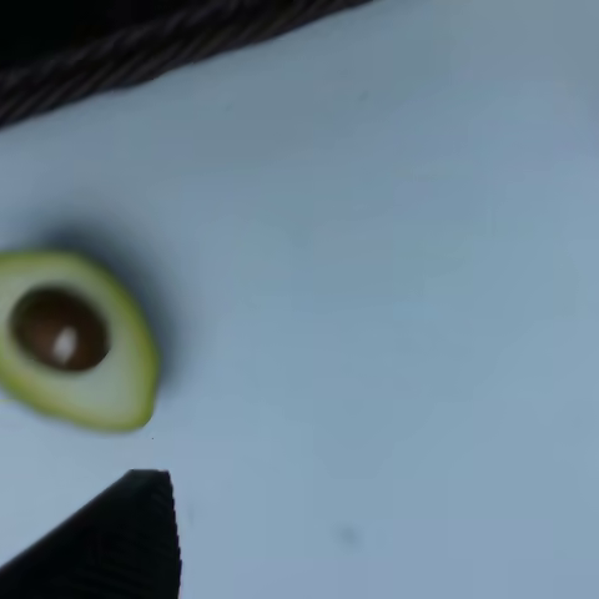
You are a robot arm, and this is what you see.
[INFO] side shift to align with the halved avocado @ x=75, y=352 (cm): 14 to the left
[INFO] the halved avocado @ x=75, y=352 camera depth (cm): 31
